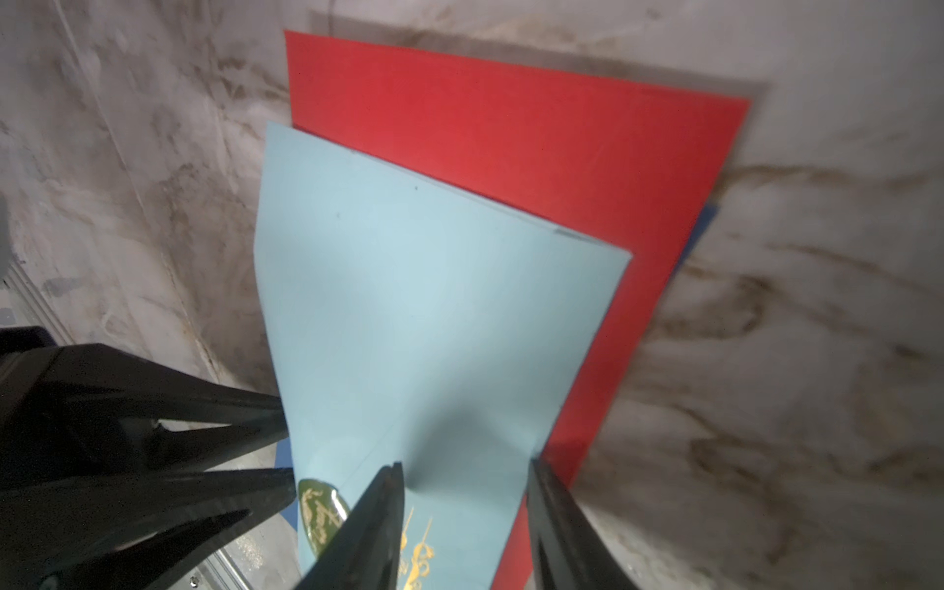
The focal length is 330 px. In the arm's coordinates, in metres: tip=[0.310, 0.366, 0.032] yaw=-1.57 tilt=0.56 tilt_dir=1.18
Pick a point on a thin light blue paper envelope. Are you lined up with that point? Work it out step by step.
Thin light blue paper envelope: pixel (437, 302)
Going straight down, the gripper lands at: (476, 469)
Error right in the image ≈ -0.013 m
Error up in the image ≈ 0.047 m
Image right, in the arm's axes = (cos(yaw), sin(yaw)) = (cos(-1.57), sin(-1.57)) = (0.001, -1.000)
Image up, in the arm's axes = (-sin(yaw), cos(yaw)) = (1.000, 0.001)
Move = error right × image right + error up × image up = -0.013 × (0.001, -1.000) + 0.047 × (1.000, 0.001) = (0.047, 0.013) m
Goal = tip + move = (0.310, 0.366) + (0.047, 0.013) = (0.357, 0.379) m
Distance to move = √(0.047² + 0.013²) = 0.049 m
Lined up (within 0.02 m)? 0.049 ≥ 0.02, so no
